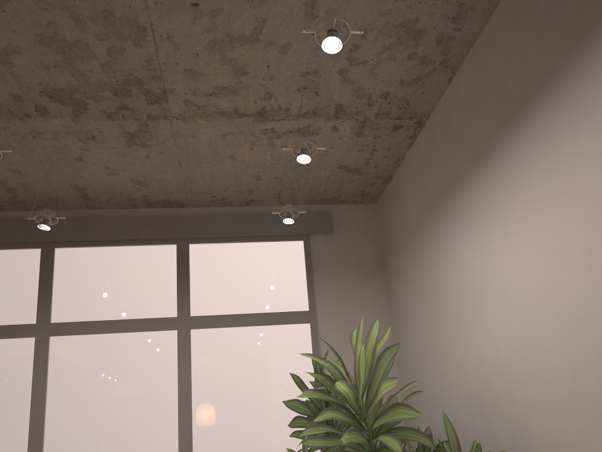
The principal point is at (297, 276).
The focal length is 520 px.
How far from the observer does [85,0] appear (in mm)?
2173

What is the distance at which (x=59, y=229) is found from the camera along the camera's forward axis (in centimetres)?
401

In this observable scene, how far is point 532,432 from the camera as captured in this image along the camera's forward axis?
223cm

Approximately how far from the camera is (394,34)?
8.19ft

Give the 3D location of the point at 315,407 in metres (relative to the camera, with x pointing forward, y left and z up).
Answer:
(3.31, -0.12, -0.83)

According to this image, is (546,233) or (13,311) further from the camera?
(13,311)

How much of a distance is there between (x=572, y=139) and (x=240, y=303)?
269cm

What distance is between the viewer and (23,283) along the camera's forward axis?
12.8 feet

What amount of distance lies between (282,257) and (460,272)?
5.49 feet

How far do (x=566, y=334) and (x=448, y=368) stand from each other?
1.15 m

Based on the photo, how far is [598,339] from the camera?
180cm

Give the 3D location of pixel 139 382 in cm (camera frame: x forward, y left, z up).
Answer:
(380, 115, -77)

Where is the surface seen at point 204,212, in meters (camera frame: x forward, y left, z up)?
(4.23, 0.76, 0.52)

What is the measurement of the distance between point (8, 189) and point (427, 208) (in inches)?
115

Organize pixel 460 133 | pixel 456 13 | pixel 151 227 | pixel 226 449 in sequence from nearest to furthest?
pixel 456 13, pixel 460 133, pixel 226 449, pixel 151 227

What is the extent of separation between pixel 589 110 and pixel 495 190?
2.23 ft

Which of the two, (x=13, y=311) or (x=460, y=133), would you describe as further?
(x=13, y=311)

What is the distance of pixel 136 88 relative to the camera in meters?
2.74

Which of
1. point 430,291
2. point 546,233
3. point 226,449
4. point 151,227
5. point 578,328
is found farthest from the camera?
point 151,227

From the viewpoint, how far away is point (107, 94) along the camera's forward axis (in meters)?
2.77

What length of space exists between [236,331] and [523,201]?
239 cm

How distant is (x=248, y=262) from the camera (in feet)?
13.6

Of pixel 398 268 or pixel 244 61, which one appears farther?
pixel 398 268
